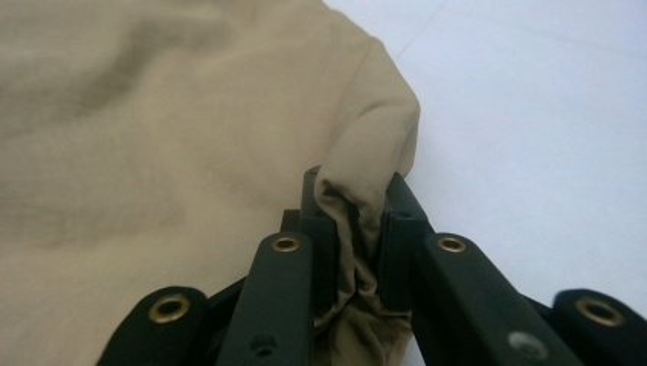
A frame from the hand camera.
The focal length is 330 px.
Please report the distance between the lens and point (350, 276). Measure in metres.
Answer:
0.084 metres
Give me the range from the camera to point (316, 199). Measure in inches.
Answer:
3.4 inches
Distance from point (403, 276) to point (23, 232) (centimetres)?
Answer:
12.8 centimetres
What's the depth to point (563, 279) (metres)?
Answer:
0.116 metres
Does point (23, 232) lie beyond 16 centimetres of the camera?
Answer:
no
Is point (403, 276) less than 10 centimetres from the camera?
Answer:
yes
